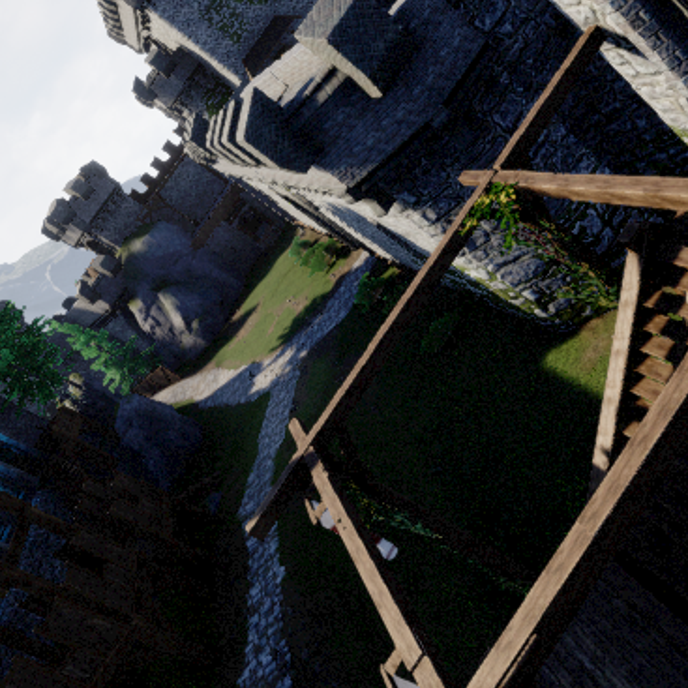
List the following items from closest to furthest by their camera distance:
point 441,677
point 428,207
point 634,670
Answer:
point 441,677 < point 634,670 < point 428,207

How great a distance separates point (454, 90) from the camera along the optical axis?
13.4 meters

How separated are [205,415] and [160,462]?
20.7 ft

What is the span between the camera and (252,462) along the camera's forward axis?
30620 mm

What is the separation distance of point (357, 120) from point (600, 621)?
11165mm

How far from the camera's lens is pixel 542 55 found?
14.8 metres

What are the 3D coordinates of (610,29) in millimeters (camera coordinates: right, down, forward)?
(4928, -5854, 10489)

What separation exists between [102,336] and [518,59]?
46141 mm

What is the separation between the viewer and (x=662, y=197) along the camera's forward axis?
24.0ft

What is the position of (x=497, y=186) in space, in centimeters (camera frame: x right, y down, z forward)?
(277, -290, 1064)

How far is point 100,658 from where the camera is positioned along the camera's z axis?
18.1 m

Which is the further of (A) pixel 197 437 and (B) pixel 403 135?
(A) pixel 197 437

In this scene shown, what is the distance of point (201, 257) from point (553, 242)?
4566 centimetres

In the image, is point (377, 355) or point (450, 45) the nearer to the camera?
point (377, 355)

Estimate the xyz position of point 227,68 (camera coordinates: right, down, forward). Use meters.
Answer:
(-8.95, -21.17, 42.91)

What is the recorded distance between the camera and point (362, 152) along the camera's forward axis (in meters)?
14.6

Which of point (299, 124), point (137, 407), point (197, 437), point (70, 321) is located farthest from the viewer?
point (70, 321)

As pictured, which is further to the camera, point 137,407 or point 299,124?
point 137,407

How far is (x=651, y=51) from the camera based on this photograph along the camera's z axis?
9.53m

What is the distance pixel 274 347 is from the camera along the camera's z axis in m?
39.6

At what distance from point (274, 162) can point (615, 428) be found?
9.40m

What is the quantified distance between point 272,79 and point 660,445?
81.8ft

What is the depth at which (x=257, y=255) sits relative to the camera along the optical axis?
5575 cm
